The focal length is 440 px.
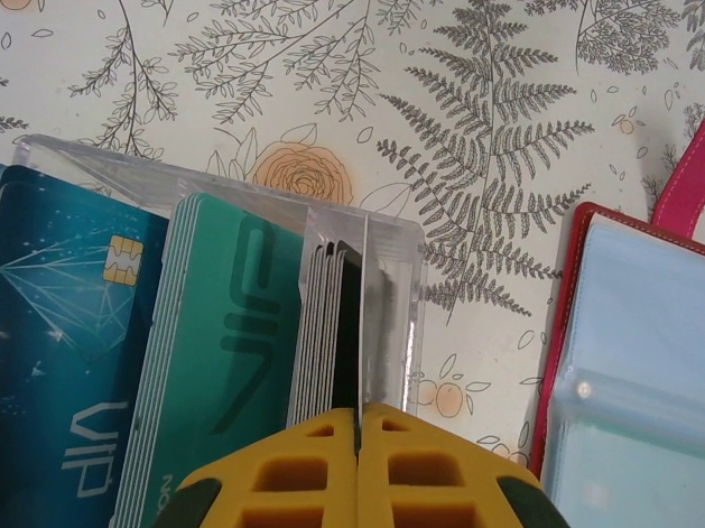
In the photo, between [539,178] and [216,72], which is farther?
[539,178]

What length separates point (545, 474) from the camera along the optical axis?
0.165 metres

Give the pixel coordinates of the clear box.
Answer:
[399,237]

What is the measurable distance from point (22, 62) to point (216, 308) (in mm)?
133

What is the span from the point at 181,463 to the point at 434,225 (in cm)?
12.5

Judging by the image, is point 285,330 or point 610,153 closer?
point 285,330

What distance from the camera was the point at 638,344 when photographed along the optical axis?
0.599ft

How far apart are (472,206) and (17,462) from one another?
16.6 cm

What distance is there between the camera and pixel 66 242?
0.311 ft

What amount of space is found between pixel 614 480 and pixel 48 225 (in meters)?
0.202

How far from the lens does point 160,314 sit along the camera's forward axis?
0.100 meters

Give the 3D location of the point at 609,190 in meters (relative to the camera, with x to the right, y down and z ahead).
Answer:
(0.118, -0.034, 0.202)

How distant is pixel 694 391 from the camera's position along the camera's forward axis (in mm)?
184

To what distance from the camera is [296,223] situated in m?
0.125

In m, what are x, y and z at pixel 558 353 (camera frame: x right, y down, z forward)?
(0.084, 0.036, 0.178)

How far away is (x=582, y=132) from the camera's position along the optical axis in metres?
0.204

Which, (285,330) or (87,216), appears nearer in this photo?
(87,216)

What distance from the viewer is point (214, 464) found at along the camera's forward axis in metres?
0.067
